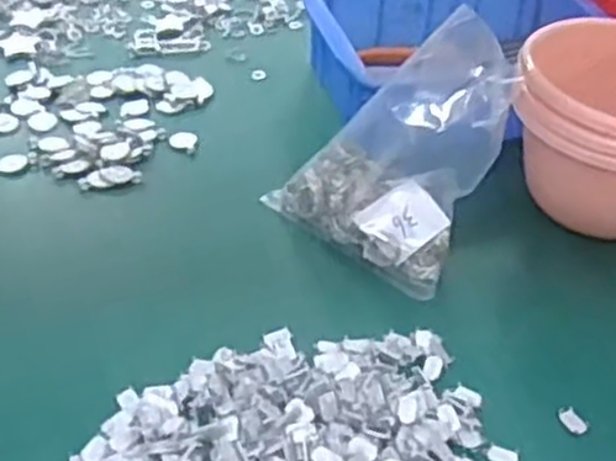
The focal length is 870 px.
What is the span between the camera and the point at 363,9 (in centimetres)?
74.6

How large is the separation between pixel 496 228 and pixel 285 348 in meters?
0.182

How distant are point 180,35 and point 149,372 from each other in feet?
1.256

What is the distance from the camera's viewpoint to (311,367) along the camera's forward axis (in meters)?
0.479

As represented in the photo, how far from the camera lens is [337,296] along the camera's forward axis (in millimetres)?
541

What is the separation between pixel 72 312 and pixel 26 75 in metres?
0.270

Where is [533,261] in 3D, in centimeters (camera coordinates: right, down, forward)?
(15.0, 2.1, 56.2)

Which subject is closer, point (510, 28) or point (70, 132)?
point (70, 132)

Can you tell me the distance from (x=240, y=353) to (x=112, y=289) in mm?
101

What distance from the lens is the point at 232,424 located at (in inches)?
17.76

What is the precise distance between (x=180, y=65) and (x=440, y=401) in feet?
1.312

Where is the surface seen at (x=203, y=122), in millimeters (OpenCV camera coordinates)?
(-79, -84, 681)

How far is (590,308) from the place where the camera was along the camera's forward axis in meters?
0.529

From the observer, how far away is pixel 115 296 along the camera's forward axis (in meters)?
0.535

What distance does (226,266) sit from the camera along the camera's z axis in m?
0.560

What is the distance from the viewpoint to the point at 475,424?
0.458 m

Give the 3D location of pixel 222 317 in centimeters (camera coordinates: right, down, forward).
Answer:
(-4.9, 5.2, 52.5)

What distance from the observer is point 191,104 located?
696 millimetres

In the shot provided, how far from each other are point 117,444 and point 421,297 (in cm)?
20.0
